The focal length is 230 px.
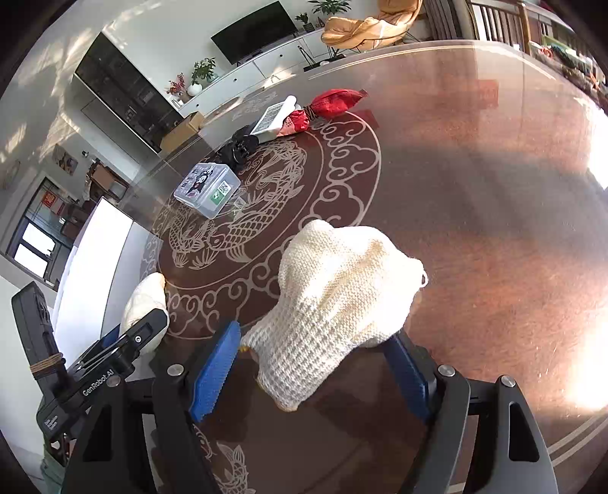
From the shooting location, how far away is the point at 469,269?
114 mm

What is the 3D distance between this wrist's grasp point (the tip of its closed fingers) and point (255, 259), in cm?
8.3

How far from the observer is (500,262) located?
10.5cm

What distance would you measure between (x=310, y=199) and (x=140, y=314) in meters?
0.191

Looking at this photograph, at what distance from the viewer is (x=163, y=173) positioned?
1.519 ft

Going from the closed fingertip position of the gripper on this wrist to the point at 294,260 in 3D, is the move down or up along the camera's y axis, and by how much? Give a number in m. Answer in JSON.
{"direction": "up", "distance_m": 0.037}

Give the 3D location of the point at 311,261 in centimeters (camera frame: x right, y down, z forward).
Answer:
(0.2, 0.0, 11.0)

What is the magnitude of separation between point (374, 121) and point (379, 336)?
0.716ft

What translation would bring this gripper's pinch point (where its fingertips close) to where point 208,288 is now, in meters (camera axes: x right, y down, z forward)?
(-0.092, -0.011, 0.071)

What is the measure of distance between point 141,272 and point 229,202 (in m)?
0.187

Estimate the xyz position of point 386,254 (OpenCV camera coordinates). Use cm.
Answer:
(3.6, -0.3, 10.3)

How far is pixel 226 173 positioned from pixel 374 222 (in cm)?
17.0

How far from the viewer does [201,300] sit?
0.197 metres

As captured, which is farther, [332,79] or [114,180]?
[114,180]

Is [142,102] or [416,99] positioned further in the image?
[142,102]

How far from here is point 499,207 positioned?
11.7cm

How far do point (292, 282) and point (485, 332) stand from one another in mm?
108

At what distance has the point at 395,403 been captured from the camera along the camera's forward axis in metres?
0.101

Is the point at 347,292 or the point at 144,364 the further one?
the point at 144,364

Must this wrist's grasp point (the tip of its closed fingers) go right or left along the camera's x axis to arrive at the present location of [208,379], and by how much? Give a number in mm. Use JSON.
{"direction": "left", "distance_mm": 38}

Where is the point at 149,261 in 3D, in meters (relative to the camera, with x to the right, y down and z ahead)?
(-0.234, 0.001, 0.287)

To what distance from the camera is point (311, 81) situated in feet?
1.126

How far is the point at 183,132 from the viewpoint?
2.242m

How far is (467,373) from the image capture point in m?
0.091

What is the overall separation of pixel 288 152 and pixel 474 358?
0.255 m

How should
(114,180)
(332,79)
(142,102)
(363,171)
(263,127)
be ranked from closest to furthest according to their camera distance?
(363,171)
(263,127)
(332,79)
(142,102)
(114,180)

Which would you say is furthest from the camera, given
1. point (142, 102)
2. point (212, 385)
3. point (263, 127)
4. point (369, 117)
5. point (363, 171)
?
point (142, 102)
